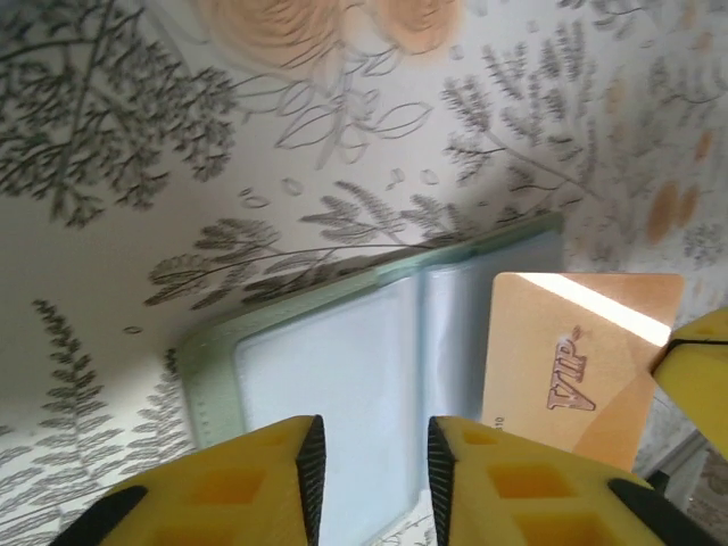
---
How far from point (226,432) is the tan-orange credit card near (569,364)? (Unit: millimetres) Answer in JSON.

{"result_mm": 105}

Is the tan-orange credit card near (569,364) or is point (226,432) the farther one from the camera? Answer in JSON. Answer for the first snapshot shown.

{"result": "tan-orange credit card near (569,364)"}

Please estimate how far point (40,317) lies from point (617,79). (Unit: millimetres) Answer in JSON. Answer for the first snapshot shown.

{"result_mm": 220}

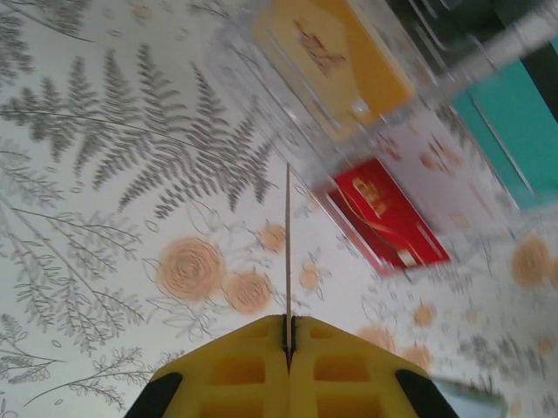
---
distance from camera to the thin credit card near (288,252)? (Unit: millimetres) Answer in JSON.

{"result_mm": 233}

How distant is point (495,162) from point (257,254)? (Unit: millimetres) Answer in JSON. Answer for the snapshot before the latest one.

{"result_mm": 92}

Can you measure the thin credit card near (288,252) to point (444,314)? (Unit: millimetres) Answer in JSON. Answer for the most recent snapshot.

{"result_mm": 144}

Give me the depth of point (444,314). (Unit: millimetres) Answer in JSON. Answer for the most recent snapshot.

{"result_mm": 272}

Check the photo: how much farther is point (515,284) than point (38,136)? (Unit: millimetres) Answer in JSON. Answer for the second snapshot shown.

{"result_mm": 106}

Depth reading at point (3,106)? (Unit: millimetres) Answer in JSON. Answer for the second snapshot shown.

{"result_mm": 184}

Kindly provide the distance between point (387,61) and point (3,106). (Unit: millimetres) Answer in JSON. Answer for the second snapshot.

{"result_mm": 207}

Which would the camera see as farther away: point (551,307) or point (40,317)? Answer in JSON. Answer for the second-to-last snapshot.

{"result": "point (551,307)"}

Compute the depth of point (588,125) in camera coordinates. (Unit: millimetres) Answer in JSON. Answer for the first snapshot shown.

{"result_mm": 185}

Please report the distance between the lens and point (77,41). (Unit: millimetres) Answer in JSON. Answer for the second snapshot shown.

{"result_mm": 194}

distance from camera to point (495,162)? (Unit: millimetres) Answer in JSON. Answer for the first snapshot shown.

{"result_mm": 155}

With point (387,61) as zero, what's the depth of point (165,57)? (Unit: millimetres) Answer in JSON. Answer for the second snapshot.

{"result_mm": 38}

